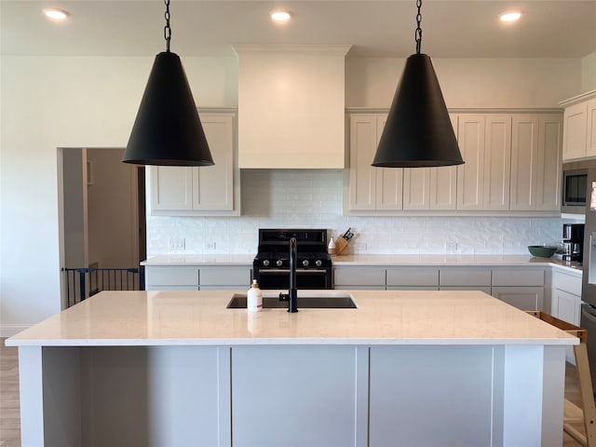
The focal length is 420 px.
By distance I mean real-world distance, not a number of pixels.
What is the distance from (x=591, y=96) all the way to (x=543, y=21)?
29.0 inches

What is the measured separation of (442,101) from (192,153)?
1.23 meters

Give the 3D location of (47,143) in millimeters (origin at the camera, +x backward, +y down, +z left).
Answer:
(-4438, -831, 2621)

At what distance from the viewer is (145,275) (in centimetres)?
397

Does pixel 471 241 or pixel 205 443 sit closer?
pixel 205 443

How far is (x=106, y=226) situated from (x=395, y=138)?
18.3 ft

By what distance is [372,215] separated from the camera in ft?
14.0

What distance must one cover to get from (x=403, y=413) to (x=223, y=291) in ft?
4.05

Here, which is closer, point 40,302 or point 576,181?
point 576,181

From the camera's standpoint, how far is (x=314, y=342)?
1752 mm

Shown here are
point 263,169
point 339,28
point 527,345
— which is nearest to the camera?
point 527,345

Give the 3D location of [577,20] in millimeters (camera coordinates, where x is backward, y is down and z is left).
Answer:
(-3404, -1623, -2242)

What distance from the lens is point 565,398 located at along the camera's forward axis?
3.11 meters

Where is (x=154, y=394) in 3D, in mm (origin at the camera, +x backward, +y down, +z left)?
(-2062, 829, 698)

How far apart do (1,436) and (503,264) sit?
403cm

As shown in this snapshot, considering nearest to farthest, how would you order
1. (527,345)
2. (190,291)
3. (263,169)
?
(527,345) → (190,291) → (263,169)

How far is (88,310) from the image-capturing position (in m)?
2.23

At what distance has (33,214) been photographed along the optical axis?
448cm

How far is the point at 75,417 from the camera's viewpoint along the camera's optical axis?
80.6 inches

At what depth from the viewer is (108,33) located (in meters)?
3.71

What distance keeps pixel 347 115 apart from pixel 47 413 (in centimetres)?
336

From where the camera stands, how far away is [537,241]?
14.9 feet
